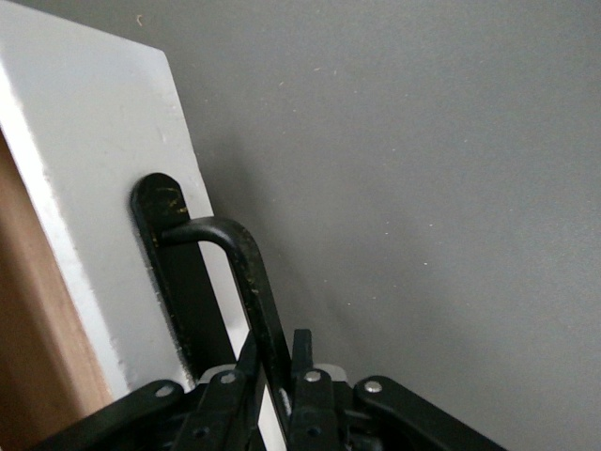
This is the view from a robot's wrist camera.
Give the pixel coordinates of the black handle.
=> (246, 283)
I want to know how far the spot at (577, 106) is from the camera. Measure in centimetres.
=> ~24.3 centimeters
